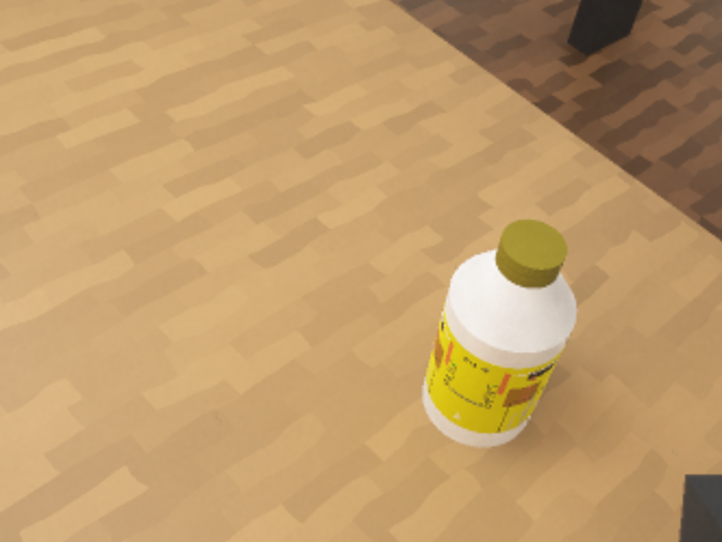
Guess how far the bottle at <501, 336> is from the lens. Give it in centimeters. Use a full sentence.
The bottle at <501, 336> appears at a camera distance of 34.5 centimeters.

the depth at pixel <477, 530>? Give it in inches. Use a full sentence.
Looking through the camera, pixel <477, 530> is about 15.0 inches away.

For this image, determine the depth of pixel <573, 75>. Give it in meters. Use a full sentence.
Pixel <573, 75> has a depth from the camera of 2.181 meters.

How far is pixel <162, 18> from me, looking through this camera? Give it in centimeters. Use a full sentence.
Measured from the camera, pixel <162, 18> is 64.2 centimeters away.

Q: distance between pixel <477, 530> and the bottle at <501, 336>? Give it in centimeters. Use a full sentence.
The distance separating pixel <477, 530> and the bottle at <501, 336> is roughly 10.7 centimeters.

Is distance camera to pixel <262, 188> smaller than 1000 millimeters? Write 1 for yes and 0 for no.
1

